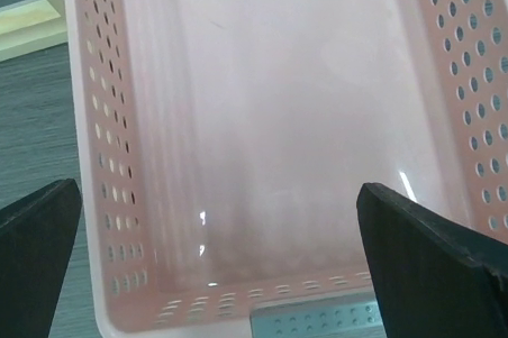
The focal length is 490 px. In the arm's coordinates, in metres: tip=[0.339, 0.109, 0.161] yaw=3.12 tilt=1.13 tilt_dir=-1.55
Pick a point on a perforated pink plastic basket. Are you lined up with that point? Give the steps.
Perforated pink plastic basket: at (305, 62)
Spot straight below the gripper: (241, 226)
Gap right in the picture ≈ 0.042 m
Gap up in the picture ≈ 0.102 m
Picture right, in the arm's axes = (cos(yaw), sin(yaw)) = (cos(3.12), sin(3.12)) = (-1.000, 0.022)
Picture up, in the arm's axes = (-sin(yaw), cos(yaw)) = (-0.022, -1.000)
Move = gap right × picture right + gap up × picture up = 0.042 × (-1.000, 0.022) + 0.102 × (-0.022, -1.000) = (-0.044, -0.101) m
New position = tip + move = (0.339, 0.109) + (-0.044, -0.101) = (0.295, 0.008) m
Length of the move = √((-0.044)² + (-0.101)²) = 0.110 m
Lined up (within 0.02 m)? 0.110 ≥ 0.02, so no
